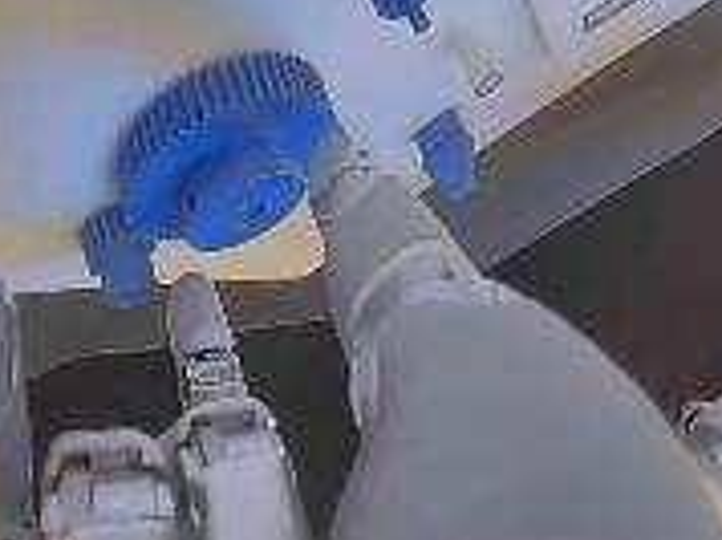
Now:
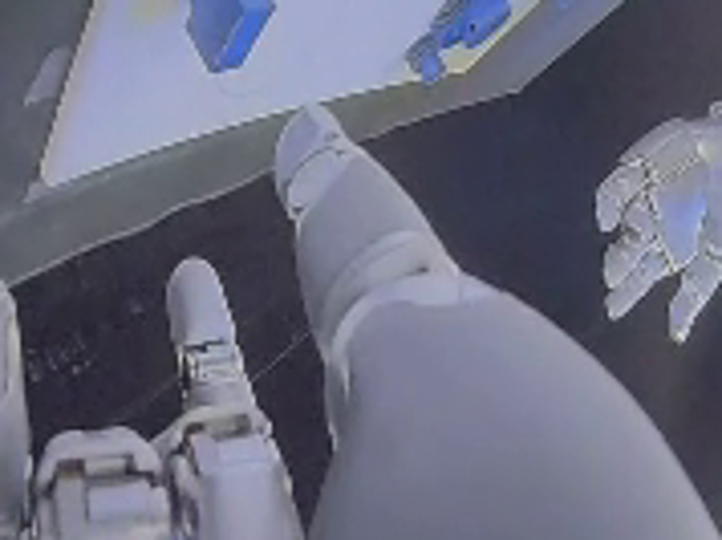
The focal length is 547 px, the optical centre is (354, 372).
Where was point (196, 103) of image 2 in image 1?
out of view
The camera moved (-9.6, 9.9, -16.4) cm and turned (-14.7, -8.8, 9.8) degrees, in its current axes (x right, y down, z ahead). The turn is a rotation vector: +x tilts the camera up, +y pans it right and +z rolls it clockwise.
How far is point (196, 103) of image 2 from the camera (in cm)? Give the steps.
In image 1: out of view, so can't triangulate
Depth: about 20.7 cm
